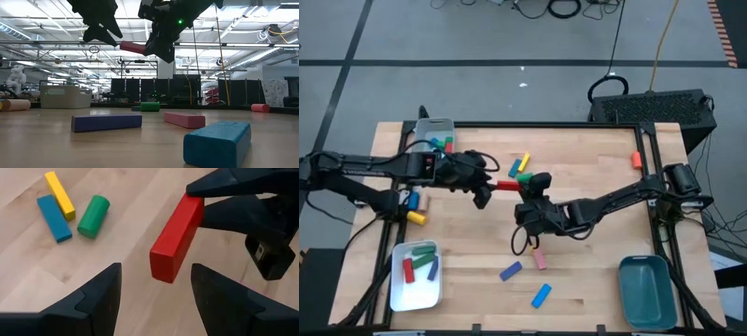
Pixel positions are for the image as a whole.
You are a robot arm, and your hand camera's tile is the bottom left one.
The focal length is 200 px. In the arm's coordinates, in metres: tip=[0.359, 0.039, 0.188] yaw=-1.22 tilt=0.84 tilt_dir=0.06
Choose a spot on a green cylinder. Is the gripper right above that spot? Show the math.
Green cylinder: at (92, 216)
Spot straight below the gripper: (150, 279)
Gap right in the picture ~ -0.029 m
Gap up in the picture ~ 0.129 m
Picture right, in the arm's axes = (cos(yaw), sin(yaw)) = (cos(-1.22), sin(-1.22)) = (0.344, -0.939)
Picture up, in the arm's axes = (-sin(yaw), cos(yaw)) = (0.939, 0.344)
Move = gap right * picture right + gap up * picture up = -0.029 * (0.344, -0.939) + 0.129 * (0.939, 0.344) = (0.111, 0.072) m
Target = tip + move = (0.359, 0.039) + (0.111, 0.072) = (0.470, 0.111) m
Length of the move = sqrt(0.111**2 + 0.072**2) = 0.132 m
Lined up (within 0.02 m)? 0.132 >= 0.02, so no
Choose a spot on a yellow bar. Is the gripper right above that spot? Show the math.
Yellow bar: at (60, 194)
Spot straight below the gripper: (150, 279)
Gap right in the picture ~ -0.080 m
Gap up in the picture ~ 0.159 m
Picture right, in the arm's axes = (cos(yaw), sin(yaw)) = (cos(-1.22), sin(-1.22)) = (0.344, -0.939)
Picture up, in the arm's axes = (-sin(yaw), cos(yaw)) = (0.939, 0.344)
Move = gap right * picture right + gap up * picture up = -0.080 * (0.344, -0.939) + 0.159 * (0.939, 0.344) = (0.122, 0.130) m
Target = tip + move = (0.359, 0.039) + (0.122, 0.130) = (0.481, 0.169) m
Length of the move = sqrt(0.122**2 + 0.130**2) = 0.178 m
Lined up (within 0.02 m)? 0.178 >= 0.02, so no
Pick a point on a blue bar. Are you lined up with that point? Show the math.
Blue bar: at (54, 218)
Spot straight below the gripper: (150, 279)
Gap right in the picture ~ -0.082 m
Gap up in the picture ~ 0.124 m
Picture right, in the arm's axes = (cos(yaw), sin(yaw)) = (cos(-1.22), sin(-1.22)) = (0.344, -0.939)
Picture up, in the arm's axes = (-sin(yaw), cos(yaw)) = (0.939, 0.344)
Move = gap right * picture right + gap up * picture up = -0.082 * (0.344, -0.939) + 0.124 * (0.939, 0.344) = (0.088, 0.120) m
Target = tip + move = (0.359, 0.039) + (0.088, 0.120) = (0.447, 0.159) m
Length of the move = sqrt(0.088**2 + 0.120**2) = 0.149 m
Lined up (within 0.02 m)? 0.149 >= 0.02, so no
